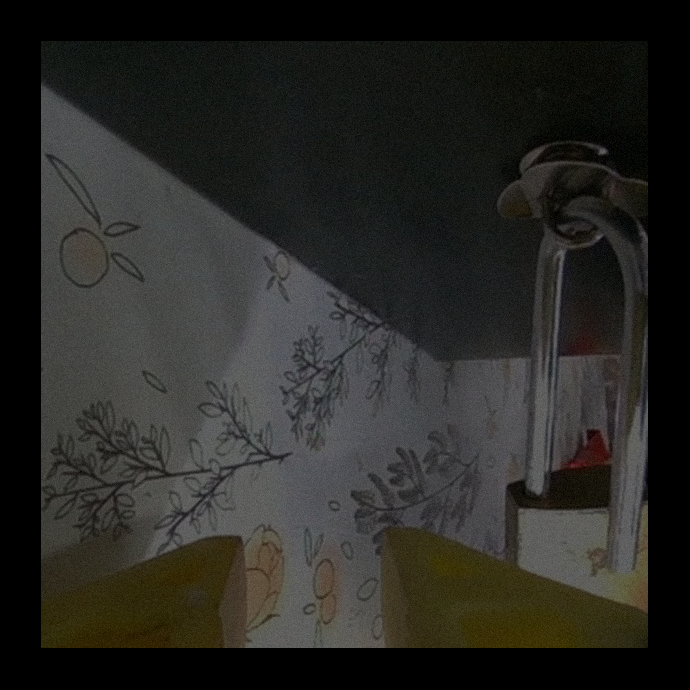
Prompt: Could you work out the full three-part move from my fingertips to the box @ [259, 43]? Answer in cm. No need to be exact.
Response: 1 centimeter to the left, 6 centimeters up and 1 centimeter forward, gripper frame.

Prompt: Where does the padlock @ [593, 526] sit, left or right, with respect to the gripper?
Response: My answer: right.

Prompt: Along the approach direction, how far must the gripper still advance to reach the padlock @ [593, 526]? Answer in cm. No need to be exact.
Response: I'd say 3 centimeters.

